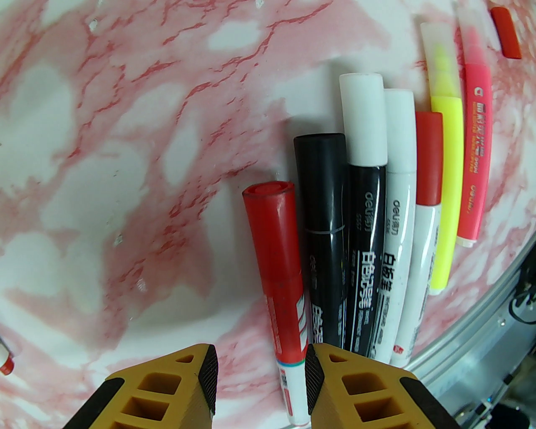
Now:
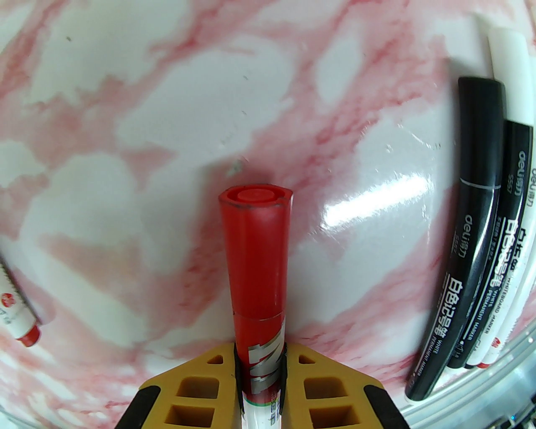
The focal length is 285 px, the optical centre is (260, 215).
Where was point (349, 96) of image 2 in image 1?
[190, 178]
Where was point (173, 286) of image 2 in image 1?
[96, 321]
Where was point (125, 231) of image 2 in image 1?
[59, 285]
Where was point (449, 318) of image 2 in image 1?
[321, 336]
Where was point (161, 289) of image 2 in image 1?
[89, 323]
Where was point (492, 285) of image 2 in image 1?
[361, 306]
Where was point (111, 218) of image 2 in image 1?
[49, 277]
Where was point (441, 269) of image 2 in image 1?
[308, 295]
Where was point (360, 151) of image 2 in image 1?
[205, 217]
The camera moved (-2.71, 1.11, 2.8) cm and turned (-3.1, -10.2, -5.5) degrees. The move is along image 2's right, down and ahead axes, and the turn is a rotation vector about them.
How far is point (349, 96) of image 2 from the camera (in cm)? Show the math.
Match in image 1: (190, 178)
Lens distortion: too large to triangulate
Depth ≈ 6.4 cm
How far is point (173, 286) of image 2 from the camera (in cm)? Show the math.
Match in image 1: (96, 321)
Lens distortion: too large to triangulate
Depth ≈ 8.2 cm
